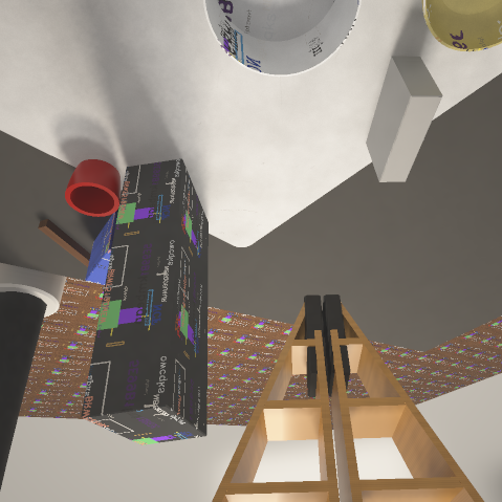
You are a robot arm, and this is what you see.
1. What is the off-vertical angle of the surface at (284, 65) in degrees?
2
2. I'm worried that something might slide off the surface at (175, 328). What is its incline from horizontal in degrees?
89
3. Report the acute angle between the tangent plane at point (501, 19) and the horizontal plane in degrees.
45
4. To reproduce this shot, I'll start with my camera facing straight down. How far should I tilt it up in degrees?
54
